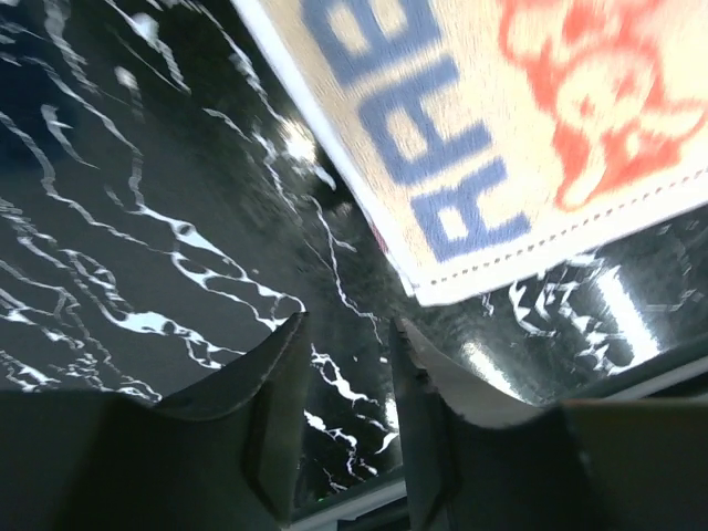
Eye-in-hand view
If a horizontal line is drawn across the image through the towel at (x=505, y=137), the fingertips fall below it.
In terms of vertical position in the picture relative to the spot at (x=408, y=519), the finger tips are further up.
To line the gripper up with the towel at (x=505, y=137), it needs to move 0.058 m to the right.
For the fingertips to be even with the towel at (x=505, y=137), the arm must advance 0.063 m.
